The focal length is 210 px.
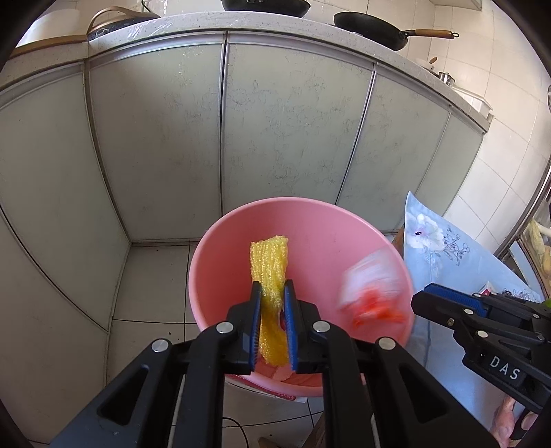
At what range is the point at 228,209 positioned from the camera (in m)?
0.681

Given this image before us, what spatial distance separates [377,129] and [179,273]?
32.41 inches

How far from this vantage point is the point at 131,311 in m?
0.561

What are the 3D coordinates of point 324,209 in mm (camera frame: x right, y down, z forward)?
(65, -31, 267)

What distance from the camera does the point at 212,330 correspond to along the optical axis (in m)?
0.077

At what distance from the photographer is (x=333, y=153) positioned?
0.595 metres

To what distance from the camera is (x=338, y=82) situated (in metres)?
0.433

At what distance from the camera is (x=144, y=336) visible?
1.697ft

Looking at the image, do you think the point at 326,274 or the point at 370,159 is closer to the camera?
the point at 326,274

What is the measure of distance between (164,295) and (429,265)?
0.723 m

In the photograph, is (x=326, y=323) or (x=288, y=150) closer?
(x=326, y=323)

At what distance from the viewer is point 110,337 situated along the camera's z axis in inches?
18.65

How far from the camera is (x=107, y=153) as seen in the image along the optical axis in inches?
17.35

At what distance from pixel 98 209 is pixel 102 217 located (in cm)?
3.5

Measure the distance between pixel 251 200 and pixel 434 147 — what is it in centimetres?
74.5

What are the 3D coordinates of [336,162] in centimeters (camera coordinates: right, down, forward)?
(19.7, -22.5, 61.9)

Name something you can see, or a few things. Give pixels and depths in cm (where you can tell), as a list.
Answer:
- cabinet doors (293, 131): 52.8 cm
- yellow foam net (270, 265)
- pink basin (220, 234): 22.1 cm
